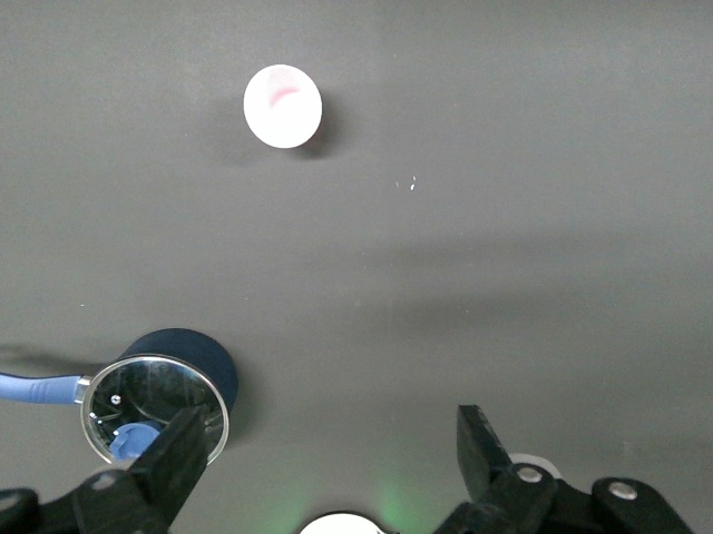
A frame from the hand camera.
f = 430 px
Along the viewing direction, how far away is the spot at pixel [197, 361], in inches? That's 20.5 inches.
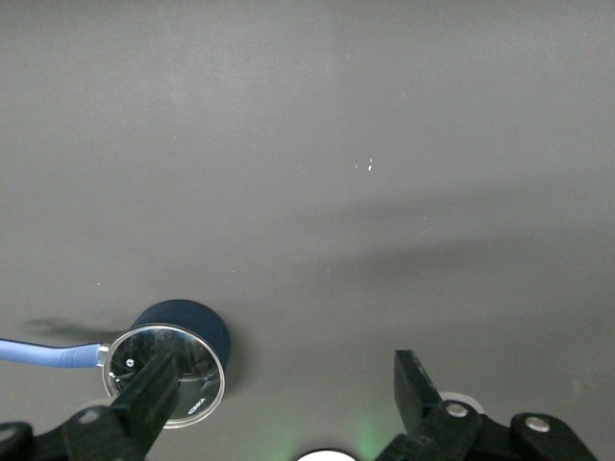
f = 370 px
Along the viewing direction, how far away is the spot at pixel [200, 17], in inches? That's 18.3 inches.
